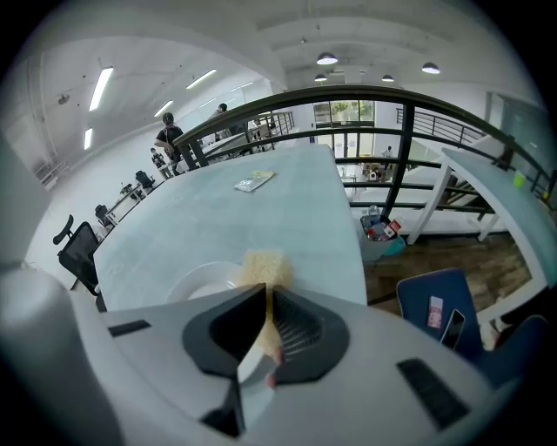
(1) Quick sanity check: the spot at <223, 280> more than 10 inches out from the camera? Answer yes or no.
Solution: no
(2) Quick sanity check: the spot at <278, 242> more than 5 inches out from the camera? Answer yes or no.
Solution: yes
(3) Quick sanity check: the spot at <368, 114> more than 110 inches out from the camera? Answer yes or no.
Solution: yes
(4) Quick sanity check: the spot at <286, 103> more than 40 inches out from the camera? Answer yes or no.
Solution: no
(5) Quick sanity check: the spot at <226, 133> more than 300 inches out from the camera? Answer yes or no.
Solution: no
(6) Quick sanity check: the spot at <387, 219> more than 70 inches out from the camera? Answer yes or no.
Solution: no
